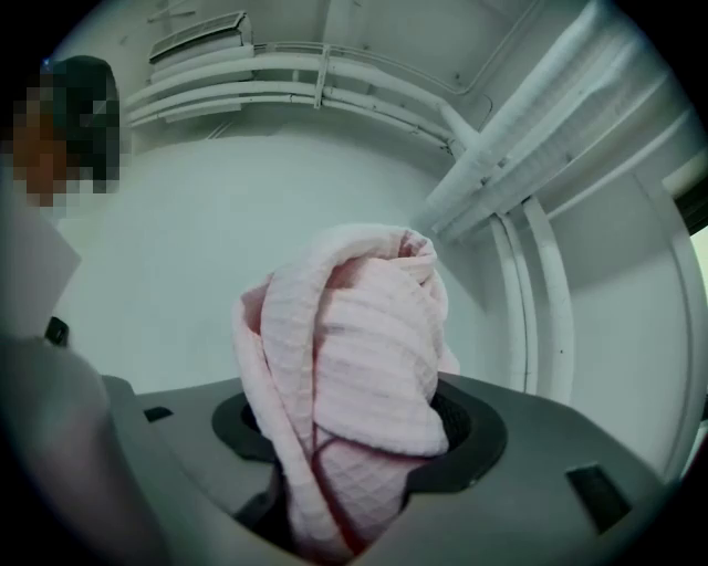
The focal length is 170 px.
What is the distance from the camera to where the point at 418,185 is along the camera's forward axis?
3.583 ft

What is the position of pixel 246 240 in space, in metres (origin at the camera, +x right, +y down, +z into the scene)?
(-0.524, -0.204, 0.699)

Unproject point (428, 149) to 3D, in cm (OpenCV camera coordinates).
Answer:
(72.2, -133.1, 132.5)

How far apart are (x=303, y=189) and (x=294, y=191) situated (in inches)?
2.05

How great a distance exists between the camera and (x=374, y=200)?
939 mm

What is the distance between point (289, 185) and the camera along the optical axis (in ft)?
2.756

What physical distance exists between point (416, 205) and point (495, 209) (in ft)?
1.642

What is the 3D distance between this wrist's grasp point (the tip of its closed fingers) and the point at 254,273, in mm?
719

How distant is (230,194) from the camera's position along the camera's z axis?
74.5 cm

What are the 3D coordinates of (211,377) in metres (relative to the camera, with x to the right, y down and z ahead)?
(-0.592, 0.388, 0.502)

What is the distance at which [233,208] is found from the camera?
28.64 inches

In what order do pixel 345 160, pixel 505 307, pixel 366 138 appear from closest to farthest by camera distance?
pixel 505 307
pixel 345 160
pixel 366 138

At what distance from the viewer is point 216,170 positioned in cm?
76.5

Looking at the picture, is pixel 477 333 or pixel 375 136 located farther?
pixel 375 136

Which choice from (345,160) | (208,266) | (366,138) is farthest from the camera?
(366,138)

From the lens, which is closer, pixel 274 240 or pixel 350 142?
pixel 274 240

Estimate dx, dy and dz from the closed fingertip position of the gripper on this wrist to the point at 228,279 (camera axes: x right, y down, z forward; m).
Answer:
(-0.557, -0.071, 0.527)

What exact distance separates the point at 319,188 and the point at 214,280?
0.729m

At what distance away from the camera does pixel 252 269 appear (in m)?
0.672

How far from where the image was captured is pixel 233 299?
616mm

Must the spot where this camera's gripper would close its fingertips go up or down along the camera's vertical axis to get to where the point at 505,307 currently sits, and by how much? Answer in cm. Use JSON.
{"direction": "down", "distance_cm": 9.2}

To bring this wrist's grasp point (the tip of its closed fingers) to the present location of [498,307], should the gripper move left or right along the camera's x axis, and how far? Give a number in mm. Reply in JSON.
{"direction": "right", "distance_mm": 866}

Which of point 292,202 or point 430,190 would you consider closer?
point 292,202

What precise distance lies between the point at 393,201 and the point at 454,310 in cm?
74.4

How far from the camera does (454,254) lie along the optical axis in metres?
0.967

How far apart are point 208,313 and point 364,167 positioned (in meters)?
1.239

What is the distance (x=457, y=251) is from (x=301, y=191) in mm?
1025
